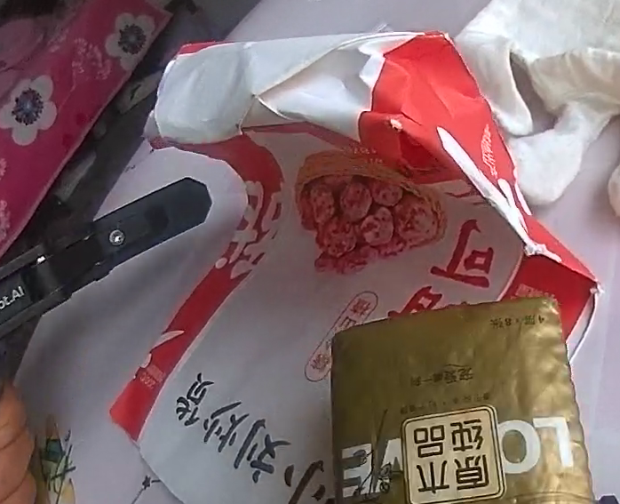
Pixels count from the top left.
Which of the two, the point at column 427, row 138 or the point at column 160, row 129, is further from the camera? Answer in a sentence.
Of the point at column 427, row 138 and the point at column 160, row 129, the one farther from the camera is the point at column 160, row 129.
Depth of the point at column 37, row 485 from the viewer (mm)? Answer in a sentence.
Along the camera's viewing axis, the point at column 37, row 485 is 236 millimetres out.
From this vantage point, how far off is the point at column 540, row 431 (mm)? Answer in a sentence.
The depth at the point at column 540, row 431 is 87 millimetres.
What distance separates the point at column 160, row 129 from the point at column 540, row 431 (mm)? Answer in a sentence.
The point at column 160, row 129 and the point at column 540, row 431 sit about 131 millimetres from each other.
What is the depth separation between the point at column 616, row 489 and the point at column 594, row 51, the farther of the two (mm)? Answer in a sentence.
Depth-wise, the point at column 594, row 51 exceeds the point at column 616, row 489 by 63 millimetres.
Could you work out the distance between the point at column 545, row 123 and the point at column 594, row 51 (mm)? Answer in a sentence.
The real-world distance between the point at column 545, row 123 and the point at column 594, row 51 is approximately 35 millimetres.
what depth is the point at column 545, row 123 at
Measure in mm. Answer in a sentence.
Looking through the camera, the point at column 545, row 123 is about 189 millimetres away.
